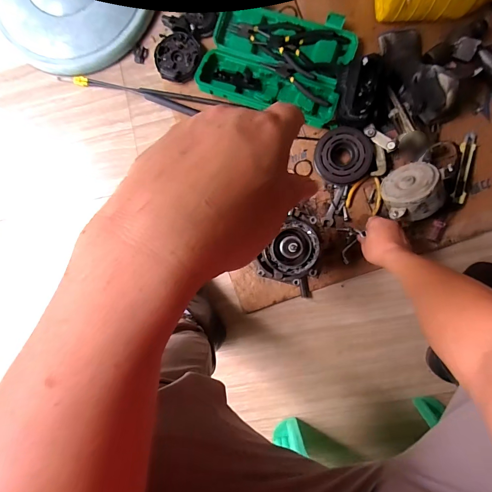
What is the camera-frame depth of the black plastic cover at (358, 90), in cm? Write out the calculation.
Opposite edges: (364, 55), (359, 128)
Physical size across the line of sight ≈ 14.1 cm
Size in the image = sqrt((364 - 359)^2 + (128 - 55)^2) = 73 px
Focal length ≈ 310 px
Distance = focal length * physical size / size in the image = 310 * 14.1 / 73 = 59.9 cm
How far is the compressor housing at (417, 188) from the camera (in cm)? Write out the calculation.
Opposite edges: (380, 191), (446, 191)
Physical size across the line of sight ≈ 12.3 cm
Size in the image = 446 - 380 = 66 px
Distance = focal length * physical size / size in the image = 310 * 12.3 / 66 = 57.8 cm
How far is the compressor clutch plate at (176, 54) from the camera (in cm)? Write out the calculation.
Opposite edges: (179, 31), (179, 83)
Physical size across the line of sight ≈ 11.2 cm
Size in the image = 83 - 31 = 52 px
Distance = focal length * physical size / size in the image = 310 * 11.2 / 52 = 66.8 cm
